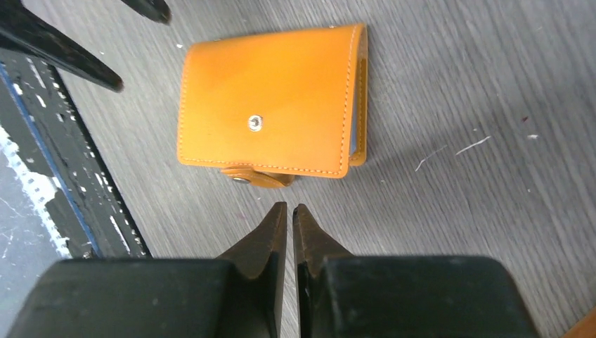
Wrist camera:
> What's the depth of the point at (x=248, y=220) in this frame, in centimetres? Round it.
22 cm.
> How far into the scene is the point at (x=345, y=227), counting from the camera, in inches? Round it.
8 in.
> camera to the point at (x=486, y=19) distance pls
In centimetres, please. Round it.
14 cm.
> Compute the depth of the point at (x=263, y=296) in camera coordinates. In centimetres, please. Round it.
6 cm.
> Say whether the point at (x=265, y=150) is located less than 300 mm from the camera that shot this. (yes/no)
Yes.
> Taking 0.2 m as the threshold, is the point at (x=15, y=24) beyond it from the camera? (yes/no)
No.
